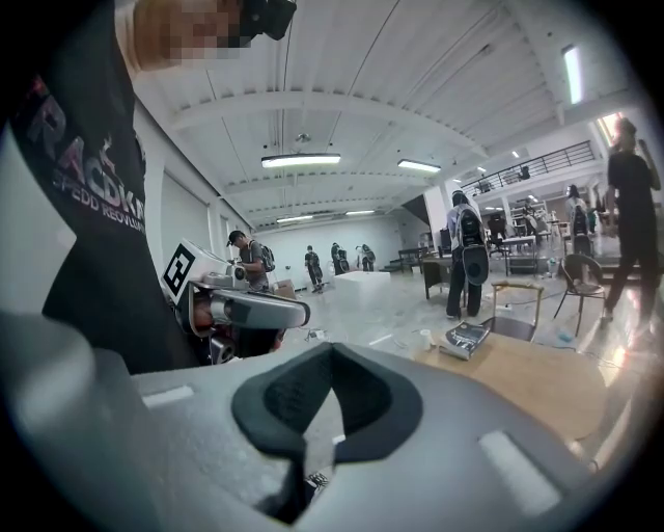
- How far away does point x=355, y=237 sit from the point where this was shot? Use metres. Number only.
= 5.006
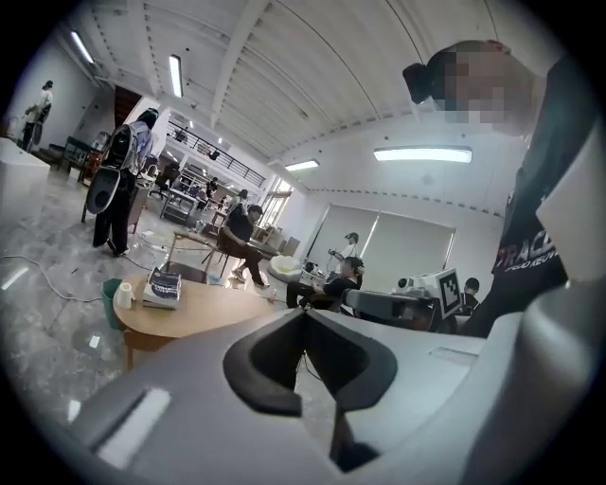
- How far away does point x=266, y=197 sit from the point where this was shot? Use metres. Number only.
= 6.045
